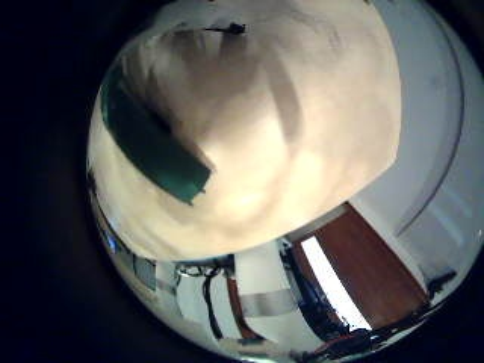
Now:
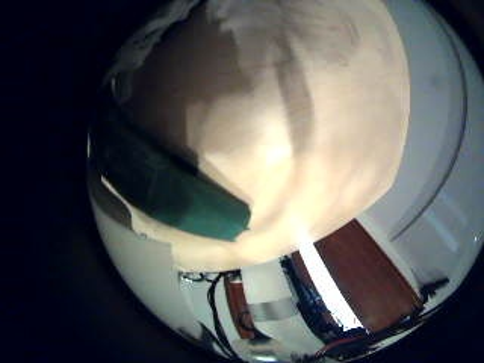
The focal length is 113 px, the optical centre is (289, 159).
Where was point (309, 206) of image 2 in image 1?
[300, 157]
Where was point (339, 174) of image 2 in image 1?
[329, 120]
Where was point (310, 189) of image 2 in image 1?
[299, 132]
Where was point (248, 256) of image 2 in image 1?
[238, 231]
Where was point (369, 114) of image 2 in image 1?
[350, 62]
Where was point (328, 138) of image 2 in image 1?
[310, 75]
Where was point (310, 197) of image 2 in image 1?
[300, 143]
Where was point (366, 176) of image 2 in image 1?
[362, 133]
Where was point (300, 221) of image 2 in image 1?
[292, 180]
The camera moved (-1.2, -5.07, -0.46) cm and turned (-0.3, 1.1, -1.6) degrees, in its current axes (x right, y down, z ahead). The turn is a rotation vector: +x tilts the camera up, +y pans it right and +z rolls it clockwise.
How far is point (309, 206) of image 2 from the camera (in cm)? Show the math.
In image 1: (300, 157)
Lens distortion: small
Without the rotation = (300, 157) rotated by (0.3, -1.1, 1.6) degrees = (298, 157)
Parallax in y = 157 - 206 = -49 px
Pixels from centre = 157 - 159 = -2 px
Depth = (focal length × move down - pixels from centre × move ahead) / parallax = (113 × (-5.07) - (-2) × (-0.46)) / (-49) = (-572.91 - 0.92) / (-49) = -573.83 / (-49) = 11.7 cm
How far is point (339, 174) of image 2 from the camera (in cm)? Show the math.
In image 1: (329, 120)
Lens distortion: small
Without the rotation = (329, 120) rotated by (0.3, -1.1, 1.6) degrees = (328, 121)
Parallax in y = 121 - 174 = -53 px
Pixels from centre = 121 - 159 = -38 px
Depth = (focal length × move down - pixels from centre × move ahead) / parallax = (113 × (-5.07) - (-38) × (-0.46)) / (-53) = (-572.91 - 17.48) / (-53) = -590.39 / (-53) = 11.1 cm
